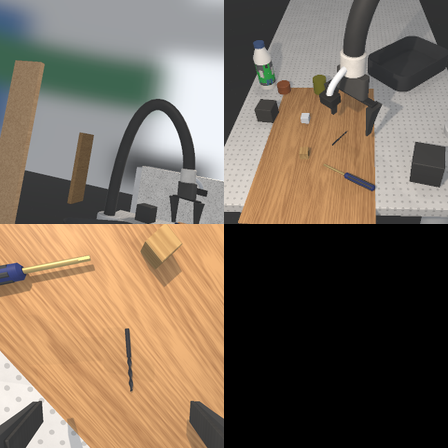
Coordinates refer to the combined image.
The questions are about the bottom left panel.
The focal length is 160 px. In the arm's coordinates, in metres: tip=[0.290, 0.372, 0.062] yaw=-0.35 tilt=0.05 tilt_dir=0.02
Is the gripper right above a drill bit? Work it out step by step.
Drill bit: pixel (129, 357)
Going straight down, the gripper lands at: (113, 385)
Error right in the image: about 0.014 m
Error up in the image: about 0.029 m
Image right, in the arm's axes = (cos(yaw), sin(yaw)) = (cos(-0.35), sin(-0.35)) = (0.939, -0.343)
Image up, in the arm's axes = (-sin(yaw), cos(yaw)) = (0.343, 0.939)
Move = error right * image right + error up * image up = 0.014 * (0.939, -0.343) + 0.029 * (0.343, 0.939) = (0.023, 0.022) m
Target = tip + move = (0.290, 0.372) + (0.023, 0.022) = (0.313, 0.394) m
Length of the move = sqrt(0.023^2 + 0.022^2) = 0.032 m
Lined up (within 0.02 m)? 0.032 >= 0.02, so no
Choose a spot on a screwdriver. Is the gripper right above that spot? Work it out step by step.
Screwdriver: pixel (10, 273)
Going straight down, the gripper lands at: (113, 385)
Error right in the image: about -0.082 m
Error up in the image: about 0.101 m
Image right, in the arm's axes = (cos(yaw), sin(yaw)) = (cos(-0.35), sin(-0.35)) = (0.939, -0.343)
Image up, in the arm's axes = (-sin(yaw), cos(yaw)) = (0.343, 0.939)
Move = error right * image right + error up * image up = -0.082 * (0.939, -0.343) + 0.101 * (0.343, 0.939) = (-0.042, 0.123) m
Target = tip + move = (0.290, 0.372) + (-0.042, 0.123) = (0.248, 0.495) m
Length of the move = sqrt((-0.042)^2 + 0.123^2) = 0.130 m
Lined up (within 0.02 m)? 0.130 >= 0.02, so no
